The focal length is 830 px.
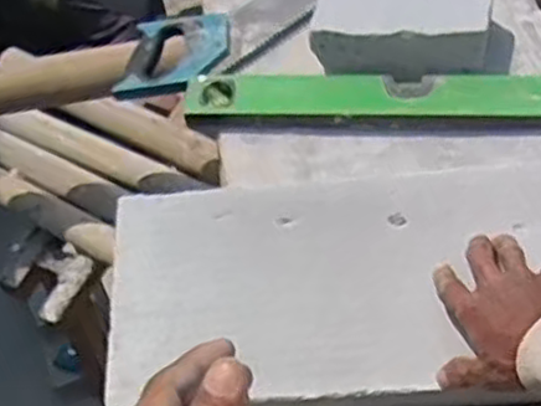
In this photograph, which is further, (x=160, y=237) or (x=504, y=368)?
(x=160, y=237)

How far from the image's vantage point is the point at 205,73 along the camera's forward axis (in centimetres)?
99.7

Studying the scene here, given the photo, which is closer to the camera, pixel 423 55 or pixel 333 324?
pixel 333 324

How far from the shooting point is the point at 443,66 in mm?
939

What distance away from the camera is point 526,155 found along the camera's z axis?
0.904 metres

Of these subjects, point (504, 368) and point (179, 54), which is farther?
point (179, 54)

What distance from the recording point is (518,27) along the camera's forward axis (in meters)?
1.000

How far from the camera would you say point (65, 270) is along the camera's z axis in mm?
1363

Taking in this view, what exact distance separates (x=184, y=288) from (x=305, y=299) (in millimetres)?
108

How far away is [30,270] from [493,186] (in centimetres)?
87.6

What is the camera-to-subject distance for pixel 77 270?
135.3 cm

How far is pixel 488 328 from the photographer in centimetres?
58.6

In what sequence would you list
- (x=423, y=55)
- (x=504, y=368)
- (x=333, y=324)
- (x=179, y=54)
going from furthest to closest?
(x=179, y=54) > (x=423, y=55) > (x=333, y=324) > (x=504, y=368)

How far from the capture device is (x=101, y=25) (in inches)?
70.68

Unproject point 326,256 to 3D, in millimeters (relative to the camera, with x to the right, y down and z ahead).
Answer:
(50, 47, 739)

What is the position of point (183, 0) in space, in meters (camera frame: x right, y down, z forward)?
(-0.129, -0.298, 1.232)

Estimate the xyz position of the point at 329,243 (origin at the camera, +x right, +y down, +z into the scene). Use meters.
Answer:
(0.053, 0.037, 0.742)

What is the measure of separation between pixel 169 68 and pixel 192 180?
0.390 metres

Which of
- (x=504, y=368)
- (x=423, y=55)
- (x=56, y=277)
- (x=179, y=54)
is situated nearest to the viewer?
(x=504, y=368)

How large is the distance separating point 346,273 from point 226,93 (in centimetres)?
33.5

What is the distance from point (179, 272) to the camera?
748 millimetres

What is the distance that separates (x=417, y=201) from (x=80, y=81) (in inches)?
24.07

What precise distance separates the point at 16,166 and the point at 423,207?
2.888 ft
